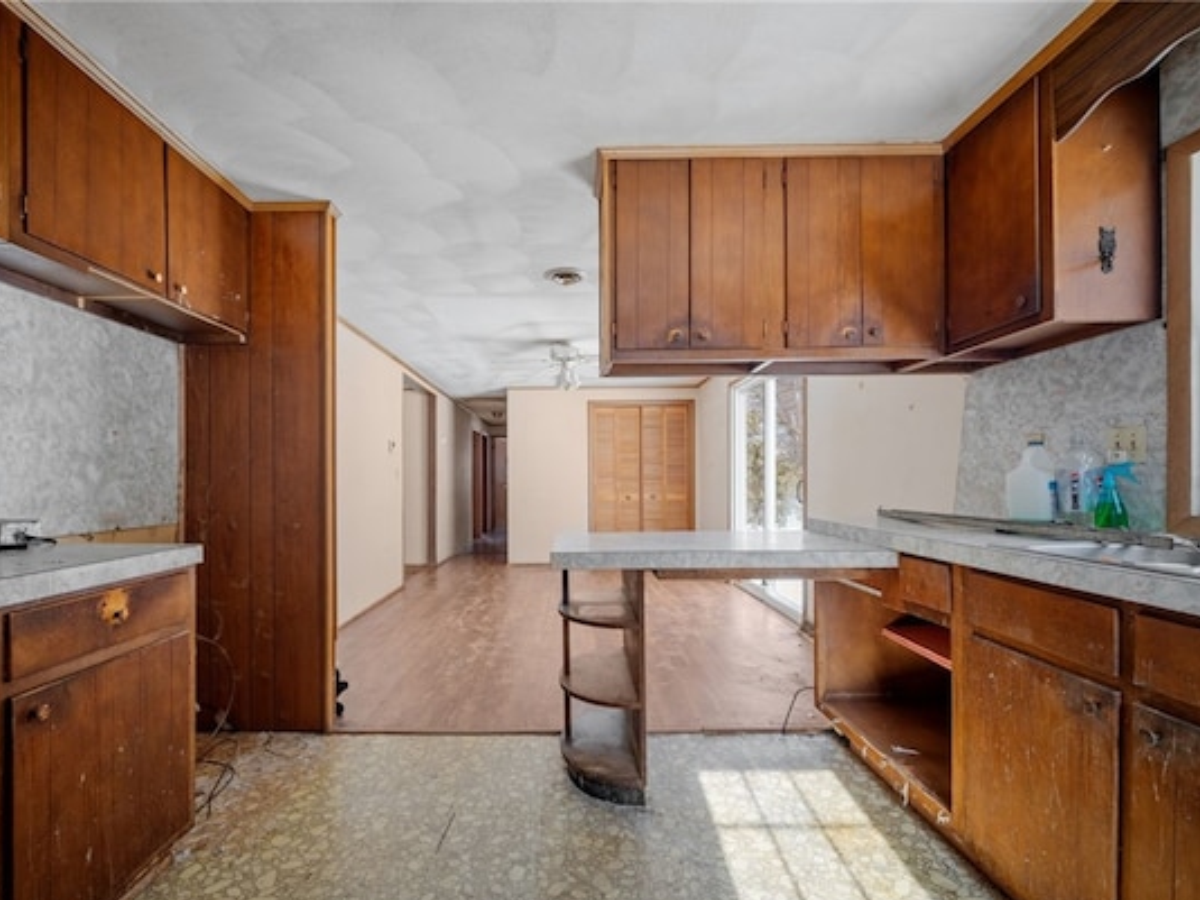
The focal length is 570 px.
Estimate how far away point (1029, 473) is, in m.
1.952
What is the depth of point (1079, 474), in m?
1.831
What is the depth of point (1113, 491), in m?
1.667
